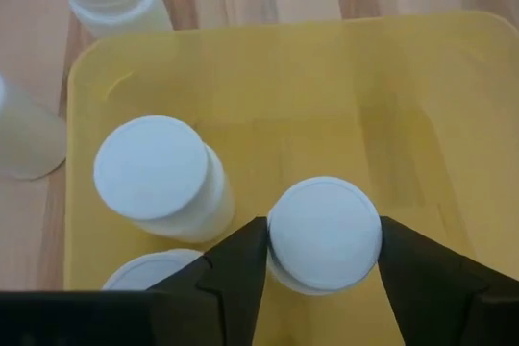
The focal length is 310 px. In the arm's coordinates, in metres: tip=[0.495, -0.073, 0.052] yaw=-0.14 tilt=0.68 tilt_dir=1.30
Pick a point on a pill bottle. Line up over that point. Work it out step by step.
Pill bottle: pixel (324, 234)
Going straight down, the gripper lands at: (323, 228)
Gap right in the image ≈ -0.003 m
Gap up in the image ≈ -0.003 m
Image right, in the arm's axes = (cos(yaw), sin(yaw)) = (cos(-0.14), sin(-0.14)) = (0.990, -0.140)
Image up, in the arm's axes = (-sin(yaw), cos(yaw)) = (0.140, 0.990)
Move = gap right × image right + gap up × image up = -0.003 × (0.990, -0.140) + (-0.003) × (0.140, 0.990) = (-0.003, -0.003) m
Goal = tip + move = (0.495, -0.073) + (-0.003, -0.003) = (0.492, -0.076) m
Length of the move = √((-0.003)² + (-0.003)²) = 0.004 m
Already lined up (within 0.02 m)? 0.004 < 0.02, so yes
